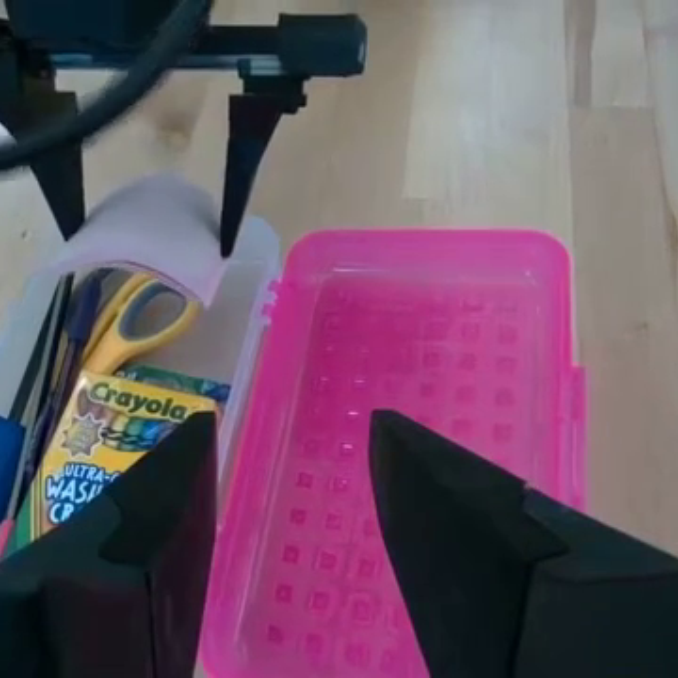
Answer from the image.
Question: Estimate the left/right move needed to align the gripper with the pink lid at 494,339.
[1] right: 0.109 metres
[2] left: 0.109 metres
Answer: 1

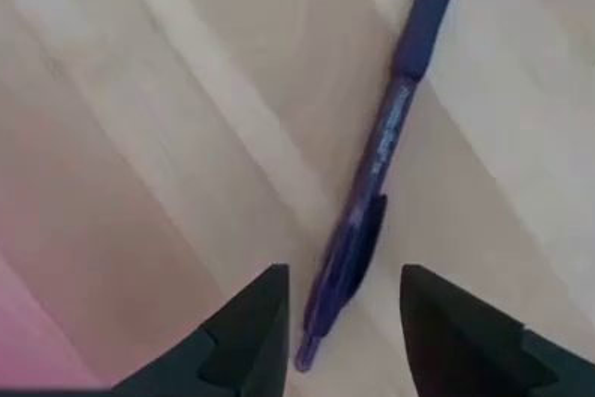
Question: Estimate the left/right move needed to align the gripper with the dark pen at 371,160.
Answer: Right: 0.011 metres.

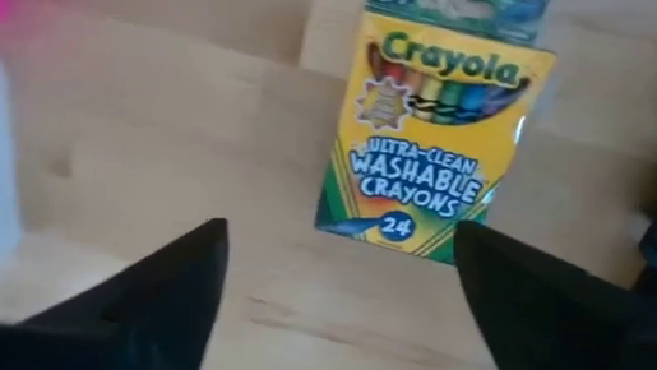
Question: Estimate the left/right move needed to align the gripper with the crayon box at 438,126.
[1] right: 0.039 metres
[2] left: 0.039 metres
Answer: 1

